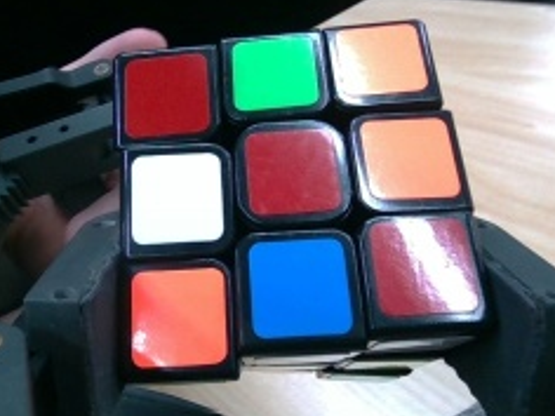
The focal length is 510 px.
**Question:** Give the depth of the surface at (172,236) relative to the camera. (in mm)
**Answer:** 81

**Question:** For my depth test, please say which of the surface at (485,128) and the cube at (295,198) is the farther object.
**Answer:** surface at (485,128)

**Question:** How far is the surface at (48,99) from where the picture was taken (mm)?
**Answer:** 171

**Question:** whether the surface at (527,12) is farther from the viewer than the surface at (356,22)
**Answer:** no

